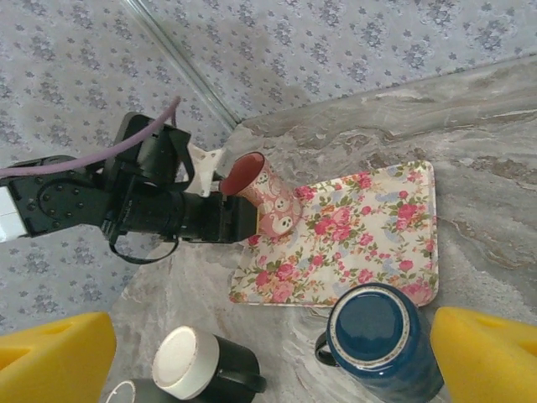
Q1. In this wrist-cam shot, is the blue mug at (375, 336) right of the fingers? (yes/no)
A1. Yes

Q2. How far is the small handle at (323, 356) from the end of the gripper fingers? No need to be exact.
A2. 28 cm

Q3. How far does the arm still need to advance before the fingertips are even with the blue mug at (375, 336)? No need to be exact.
A3. 13 cm

Q4. In the wrist camera's image, what's the vertical gap between the blue mug at (375, 336) and the gripper's pointing direction? No need to be exact.
A4. 14 cm down

